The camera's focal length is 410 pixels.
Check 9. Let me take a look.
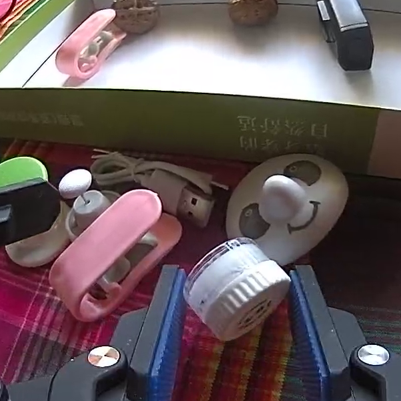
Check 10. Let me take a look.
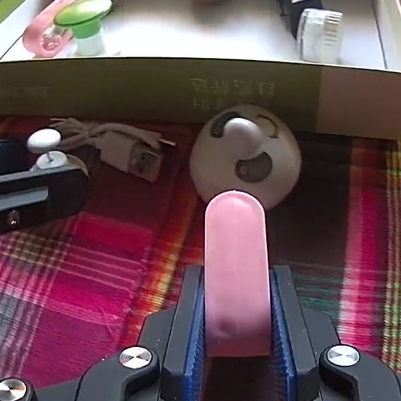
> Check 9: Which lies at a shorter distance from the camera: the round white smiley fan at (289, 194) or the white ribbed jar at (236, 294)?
The white ribbed jar
